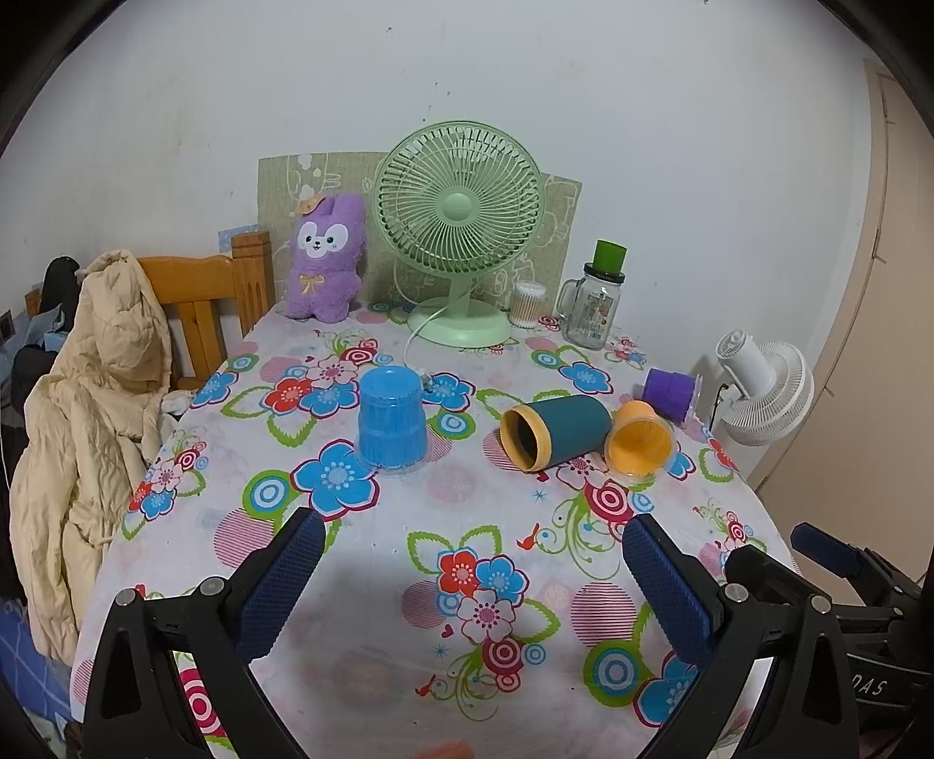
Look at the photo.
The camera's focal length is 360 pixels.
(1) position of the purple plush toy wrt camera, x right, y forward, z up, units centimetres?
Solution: (-23.0, 50.5, 27.4)
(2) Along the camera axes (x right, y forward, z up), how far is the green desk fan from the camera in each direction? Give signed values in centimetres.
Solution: (-1.4, 37.2, 25.4)
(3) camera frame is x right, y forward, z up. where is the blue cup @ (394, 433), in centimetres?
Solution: (-6.5, 30.1, -2.2)
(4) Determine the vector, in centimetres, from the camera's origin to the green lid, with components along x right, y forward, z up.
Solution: (22.6, 52.5, 24.8)
